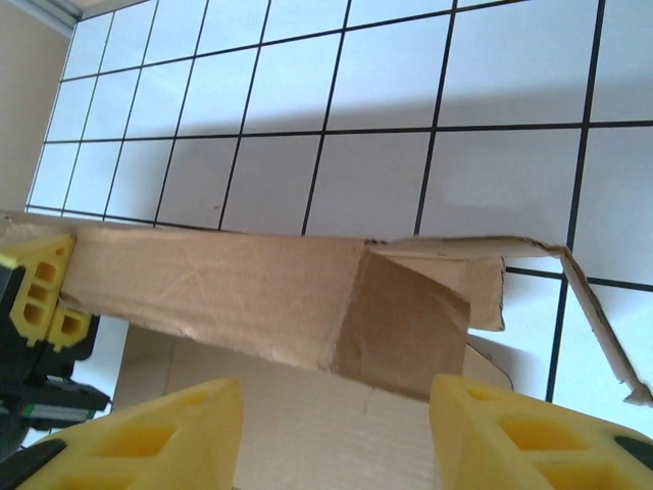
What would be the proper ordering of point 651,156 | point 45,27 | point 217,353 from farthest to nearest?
point 45,27, point 217,353, point 651,156

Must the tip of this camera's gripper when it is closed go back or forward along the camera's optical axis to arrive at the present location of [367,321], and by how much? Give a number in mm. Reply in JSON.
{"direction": "forward", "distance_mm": 50}

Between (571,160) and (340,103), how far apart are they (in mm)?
190

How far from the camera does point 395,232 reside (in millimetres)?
310

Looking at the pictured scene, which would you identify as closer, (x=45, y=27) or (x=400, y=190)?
(x=400, y=190)

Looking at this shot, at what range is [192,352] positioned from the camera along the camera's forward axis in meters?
0.39

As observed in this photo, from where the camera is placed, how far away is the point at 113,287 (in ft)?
0.66

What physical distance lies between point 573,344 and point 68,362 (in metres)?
0.29

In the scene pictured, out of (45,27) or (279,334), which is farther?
(45,27)

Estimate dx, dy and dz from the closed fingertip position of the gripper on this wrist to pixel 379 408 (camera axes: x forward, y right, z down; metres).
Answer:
(0.198, 0.036, 0.081)

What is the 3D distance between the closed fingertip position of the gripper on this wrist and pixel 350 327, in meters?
0.05

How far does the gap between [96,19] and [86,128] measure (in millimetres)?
181

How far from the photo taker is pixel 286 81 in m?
0.39

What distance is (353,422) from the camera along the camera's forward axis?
0.978 feet

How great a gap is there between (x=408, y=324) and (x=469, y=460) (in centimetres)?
8.5

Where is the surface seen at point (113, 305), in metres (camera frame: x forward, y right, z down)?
(0.196, -0.104, 0.028)

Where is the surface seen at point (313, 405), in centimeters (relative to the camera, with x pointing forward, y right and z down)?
(31.6, -1.0, 12.3)

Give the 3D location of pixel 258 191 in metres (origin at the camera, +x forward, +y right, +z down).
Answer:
(0.385, -0.064, -0.055)

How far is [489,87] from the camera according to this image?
0.29m

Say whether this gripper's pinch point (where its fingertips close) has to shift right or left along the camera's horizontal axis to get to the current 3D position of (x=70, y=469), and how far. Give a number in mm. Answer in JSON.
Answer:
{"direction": "left", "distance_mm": 39}

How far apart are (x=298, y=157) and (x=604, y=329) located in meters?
0.27

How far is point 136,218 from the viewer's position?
46.9cm

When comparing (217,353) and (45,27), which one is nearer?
(217,353)

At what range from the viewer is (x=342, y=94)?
35.7 centimetres

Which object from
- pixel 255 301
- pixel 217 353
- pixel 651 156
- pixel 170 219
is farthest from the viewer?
pixel 170 219

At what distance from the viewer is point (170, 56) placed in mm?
491

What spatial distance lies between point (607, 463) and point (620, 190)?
0.24 metres
